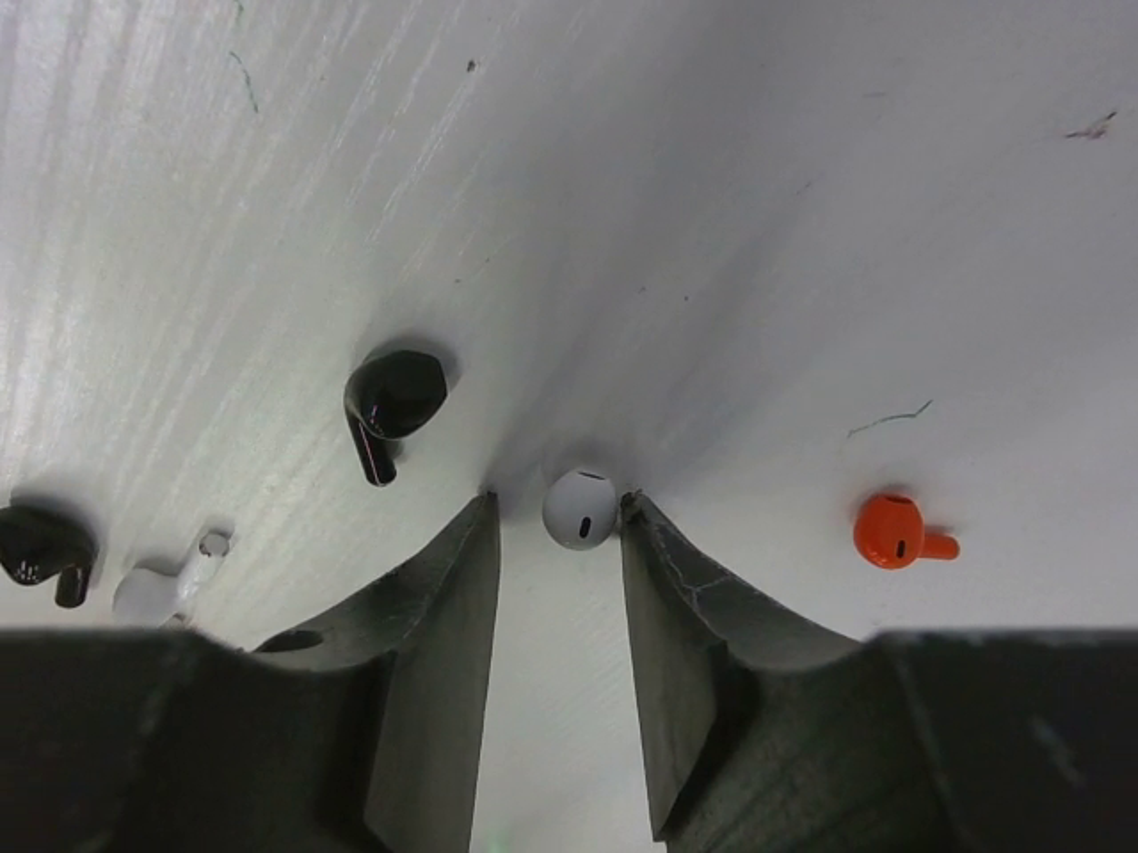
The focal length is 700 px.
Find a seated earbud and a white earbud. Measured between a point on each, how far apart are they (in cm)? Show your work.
Seated earbud: at (397, 390), depth ≈ 11.6 cm
White earbud: at (578, 510), depth ≈ 13.9 cm
Difference across the image ≈ 3.8 cm
Depth difference = 13.9 - 11.6 = 2.3 cm
Total distance = sqrt(difference across the image^2 + depth difference^2) = sqrt(3.8^2 + 2.3^2) = 4.4 cm
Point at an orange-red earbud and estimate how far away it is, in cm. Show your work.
Location: (891, 534)
Opposite edges: (877, 566), (921, 517)
Span in pixels = sqrt((921 - 877)^2 + (566 - 517)^2) = 66 px
Actual span ≈ 1.5 cm
Depth = focal length * actual span / span in pixels = 700 * 1.5 / 66 = 15.9 cm
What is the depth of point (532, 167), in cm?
9.9
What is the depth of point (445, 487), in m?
0.144
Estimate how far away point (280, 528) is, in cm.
14.8
